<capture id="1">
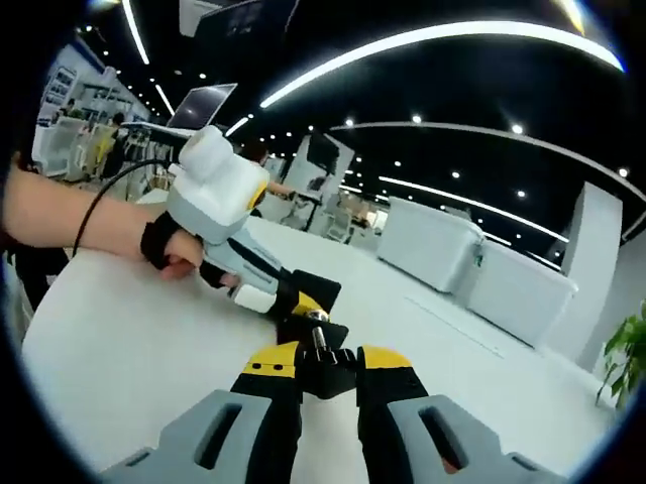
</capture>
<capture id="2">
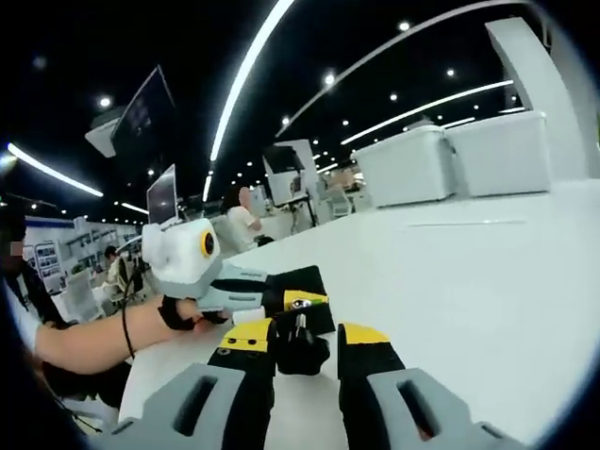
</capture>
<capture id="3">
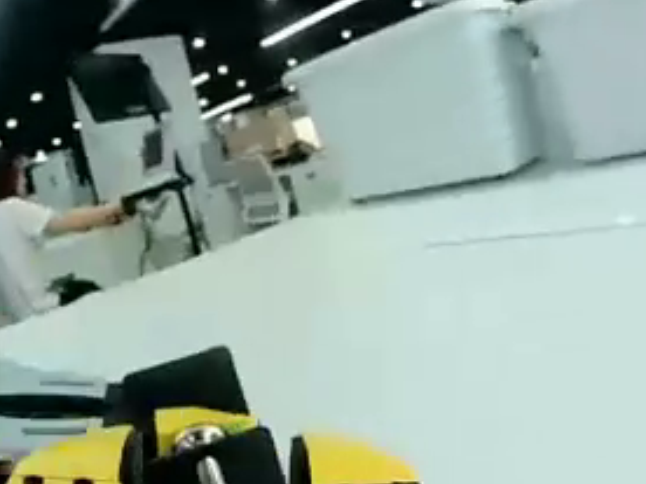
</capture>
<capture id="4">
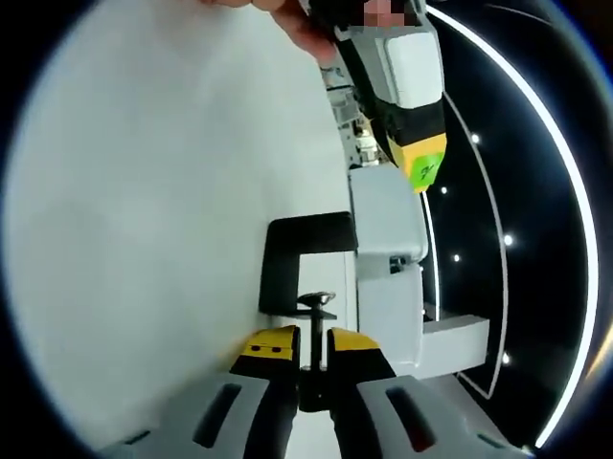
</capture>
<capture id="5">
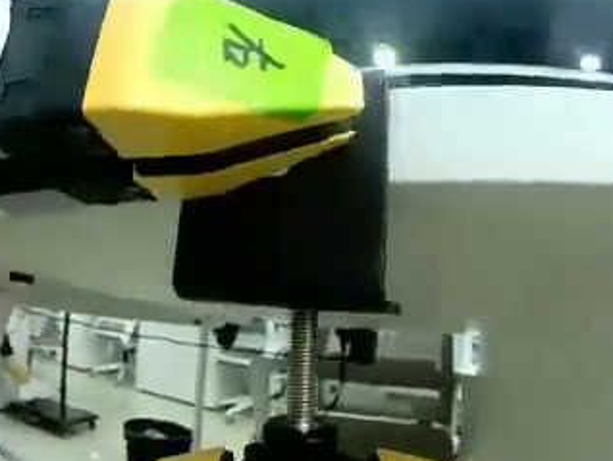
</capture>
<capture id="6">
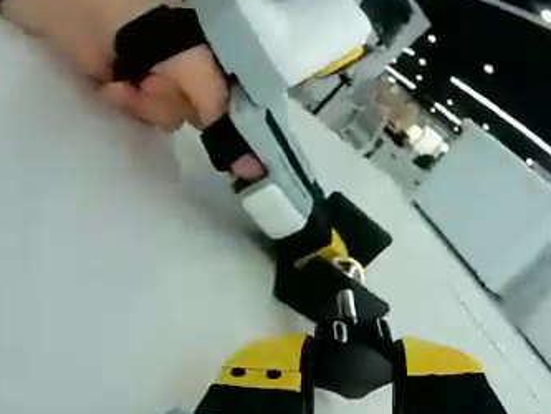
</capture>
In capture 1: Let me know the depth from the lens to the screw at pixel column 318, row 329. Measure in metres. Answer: 0.147 metres.
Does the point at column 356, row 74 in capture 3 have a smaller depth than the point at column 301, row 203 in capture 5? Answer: Nope.
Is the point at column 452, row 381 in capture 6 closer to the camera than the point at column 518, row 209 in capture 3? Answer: Yep.
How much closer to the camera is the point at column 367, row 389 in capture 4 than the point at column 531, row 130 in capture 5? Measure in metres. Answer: 0.027 metres.
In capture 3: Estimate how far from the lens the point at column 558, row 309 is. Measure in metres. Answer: 0.276 metres.
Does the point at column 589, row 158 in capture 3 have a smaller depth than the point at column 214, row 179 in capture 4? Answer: Nope.
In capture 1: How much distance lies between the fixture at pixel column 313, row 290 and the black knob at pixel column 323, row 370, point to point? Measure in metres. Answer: 0.105 metres.
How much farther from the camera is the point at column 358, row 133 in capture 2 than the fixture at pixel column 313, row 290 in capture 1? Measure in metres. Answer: 4.317 metres.
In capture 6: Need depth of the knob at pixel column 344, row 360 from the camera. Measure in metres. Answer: 0.111 metres.
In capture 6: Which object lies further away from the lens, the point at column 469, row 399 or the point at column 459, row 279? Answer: The point at column 459, row 279.
